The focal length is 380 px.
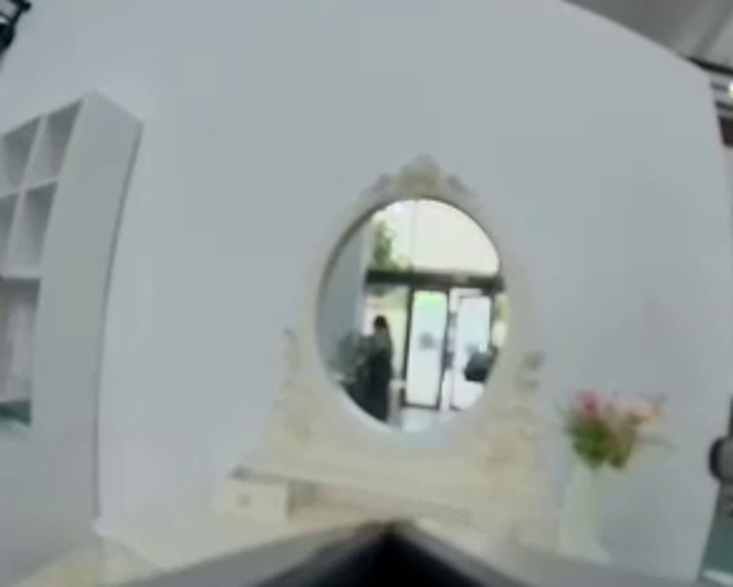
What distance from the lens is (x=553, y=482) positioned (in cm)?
72.5

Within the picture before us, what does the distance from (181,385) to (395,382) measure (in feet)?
2.127

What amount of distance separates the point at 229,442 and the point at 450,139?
101.6cm

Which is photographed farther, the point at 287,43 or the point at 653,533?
the point at 287,43

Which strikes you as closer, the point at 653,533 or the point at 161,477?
the point at 653,533

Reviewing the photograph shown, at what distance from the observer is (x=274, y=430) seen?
0.904m

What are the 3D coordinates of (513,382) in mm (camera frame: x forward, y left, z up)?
(785, -325, -194)

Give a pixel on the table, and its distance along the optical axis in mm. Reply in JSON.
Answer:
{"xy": [382, 472], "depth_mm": 822}

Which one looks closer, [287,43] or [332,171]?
[332,171]

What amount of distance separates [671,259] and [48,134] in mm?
1990

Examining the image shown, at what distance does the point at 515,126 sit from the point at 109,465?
5.384ft

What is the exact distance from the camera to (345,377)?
0.930m

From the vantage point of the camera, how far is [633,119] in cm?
84.2

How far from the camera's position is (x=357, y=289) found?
0.963 m

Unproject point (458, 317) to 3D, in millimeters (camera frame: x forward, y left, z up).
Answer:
(891, -220, -56)

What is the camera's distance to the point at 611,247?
0.805 meters

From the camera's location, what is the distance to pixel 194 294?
109.4 centimetres

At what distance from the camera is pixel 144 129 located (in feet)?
4.232
